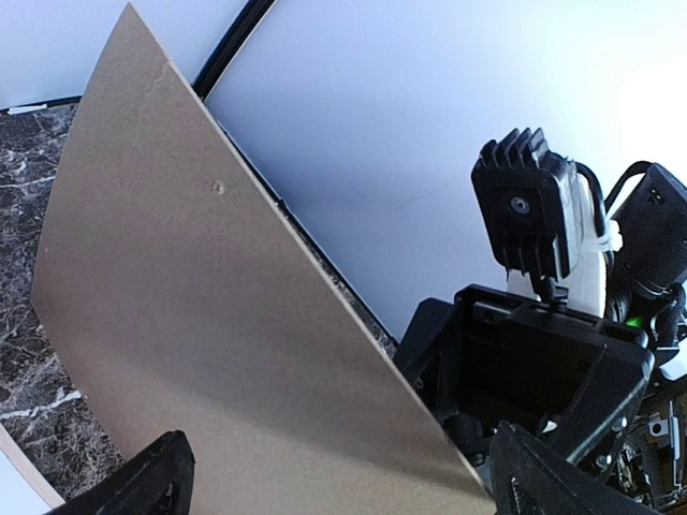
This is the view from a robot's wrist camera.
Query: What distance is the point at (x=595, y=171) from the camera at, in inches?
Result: About 17.4 inches from the camera.
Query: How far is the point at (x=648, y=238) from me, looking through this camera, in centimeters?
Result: Somewhere near 14.5 centimeters.
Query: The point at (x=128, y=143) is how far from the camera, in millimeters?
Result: 140 millimeters or so.
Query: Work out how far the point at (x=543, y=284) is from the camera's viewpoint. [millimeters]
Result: Maybe 140 millimeters.
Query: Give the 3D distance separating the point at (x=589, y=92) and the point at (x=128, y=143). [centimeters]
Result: It's about 56.6 centimeters.
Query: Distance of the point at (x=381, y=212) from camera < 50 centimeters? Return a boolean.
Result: False
